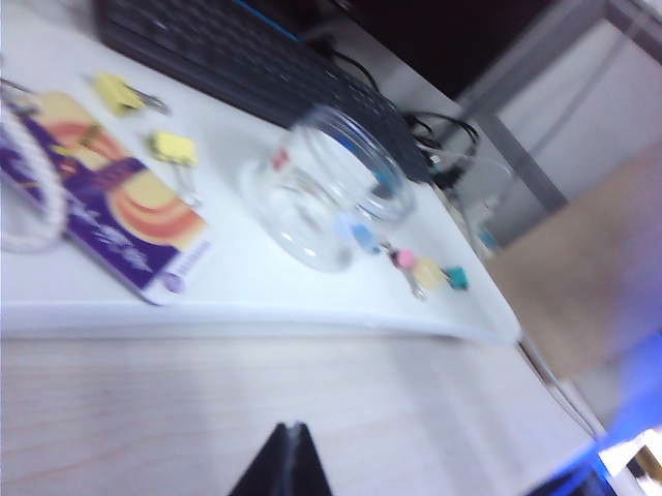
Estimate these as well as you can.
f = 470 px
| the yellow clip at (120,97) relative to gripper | left: 0.116 m; up: 0.025 m; forward: 0.207 m |
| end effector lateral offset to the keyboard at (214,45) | left: 0.092 m |
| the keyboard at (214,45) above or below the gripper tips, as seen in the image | above |
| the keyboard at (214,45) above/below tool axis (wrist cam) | up: 0.040 m |
